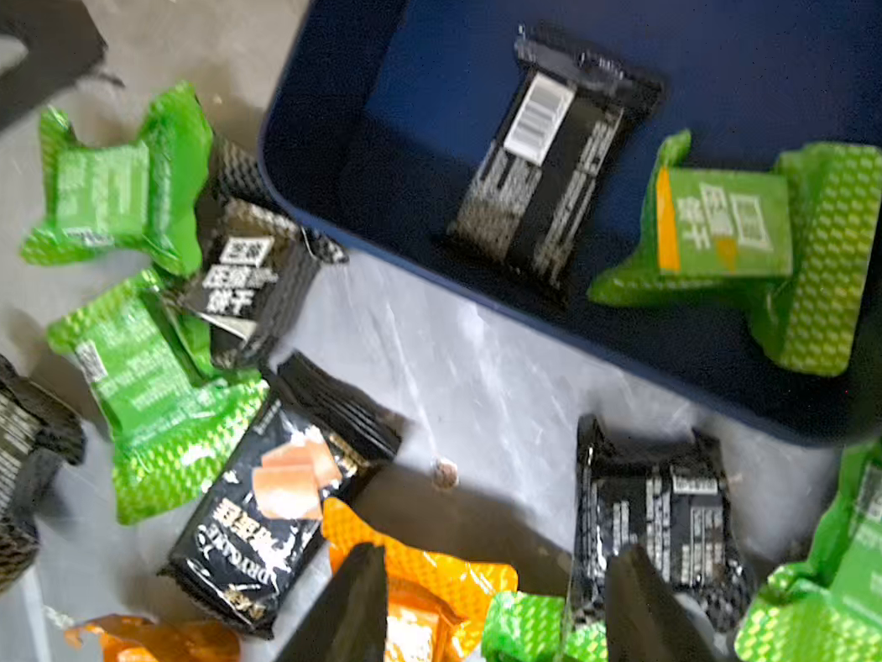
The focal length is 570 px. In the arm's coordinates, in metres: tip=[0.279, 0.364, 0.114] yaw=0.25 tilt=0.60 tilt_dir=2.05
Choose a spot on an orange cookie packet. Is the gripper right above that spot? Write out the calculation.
Orange cookie packet: pixel (440, 589)
Spot straight below the gripper: (532, 442)
Error right in the picture ≈ -0.028 m
Error up in the picture ≈ -0.040 m
Picture right, in the arm's axes = (cos(yaw), sin(yaw)) = (cos(0.25), sin(0.25)) = (0.969, 0.247)
Picture up, in the arm's axes = (-sin(yaw), cos(yaw)) = (-0.247, 0.969)
Move = error right * picture right + error up * picture up = -0.028 * (0.969, 0.247) + (-0.040) * (-0.247, 0.969) = (-0.017, -0.046) m
Target = tip + move = (0.279, 0.364) + (-0.017, -0.046) = (0.262, 0.318) m
Length of the move = sqrt((-0.017)^2 + (-0.046)^2) = 0.049 m
Lined up (within 0.02 m)? 0.049 >= 0.02, so no
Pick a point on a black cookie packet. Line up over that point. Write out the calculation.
Black cookie packet: pixel (316, 442)
Spot straight below the gripper: (532, 442)
Error right in the picture ≈ -0.074 m
Error up in the picture ≈ -0.001 m
Picture right, in the arm's axes = (cos(yaw), sin(yaw)) = (cos(0.25), sin(0.25)) = (0.969, 0.247)
Picture up, in the arm's axes = (-sin(yaw), cos(yaw)) = (-0.247, 0.969)
Move = error right * picture right + error up * picture up = -0.074 * (0.969, 0.247) + (-0.001) * (-0.247, 0.969) = (-0.071, -0.019) m
Target = tip + move = (0.279, 0.364) + (-0.071, -0.019) = (0.208, 0.345) m
Length of the move = sqrt((-0.071)^2 + (-0.019)^2) = 0.073 m
Lined up to begin with (within 0.02 m)? 0.073 >= 0.02, so no
